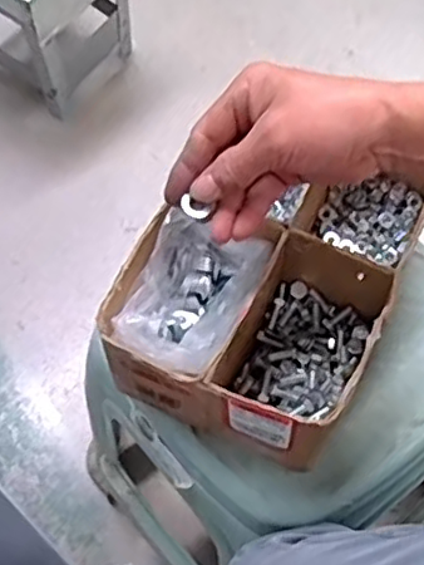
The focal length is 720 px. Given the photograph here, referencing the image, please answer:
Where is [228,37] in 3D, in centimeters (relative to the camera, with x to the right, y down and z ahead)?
(3.3, -45.3, 141.2)

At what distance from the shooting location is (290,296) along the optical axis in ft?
1.885

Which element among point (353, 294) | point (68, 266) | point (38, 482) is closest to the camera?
point (353, 294)

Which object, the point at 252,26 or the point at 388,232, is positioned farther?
the point at 252,26

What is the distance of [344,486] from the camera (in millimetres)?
537

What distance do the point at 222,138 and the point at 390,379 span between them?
242mm

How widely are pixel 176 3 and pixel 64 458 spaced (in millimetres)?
888

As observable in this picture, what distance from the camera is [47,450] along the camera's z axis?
101.2cm

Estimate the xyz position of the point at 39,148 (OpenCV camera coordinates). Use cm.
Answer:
(-29.1, -22.1, 126.0)

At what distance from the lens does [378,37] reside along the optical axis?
1.409 metres

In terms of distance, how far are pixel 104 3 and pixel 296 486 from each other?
1.067m

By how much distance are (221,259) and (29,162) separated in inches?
30.47

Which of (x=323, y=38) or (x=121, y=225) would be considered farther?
(x=323, y=38)

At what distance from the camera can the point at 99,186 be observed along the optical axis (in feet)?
4.060

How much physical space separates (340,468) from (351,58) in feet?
3.208

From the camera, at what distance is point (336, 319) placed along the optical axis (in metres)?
0.567

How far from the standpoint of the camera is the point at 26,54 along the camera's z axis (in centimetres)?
123.8

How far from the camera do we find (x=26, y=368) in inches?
42.65

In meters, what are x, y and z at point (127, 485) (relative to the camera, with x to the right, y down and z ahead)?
(-0.102, 0.245, 0.844)

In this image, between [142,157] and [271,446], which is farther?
[142,157]

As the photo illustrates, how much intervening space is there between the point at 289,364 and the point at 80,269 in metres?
0.667

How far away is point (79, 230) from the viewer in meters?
1.196

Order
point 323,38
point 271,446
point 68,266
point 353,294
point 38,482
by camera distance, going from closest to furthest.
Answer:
1. point 271,446
2. point 353,294
3. point 38,482
4. point 68,266
5. point 323,38
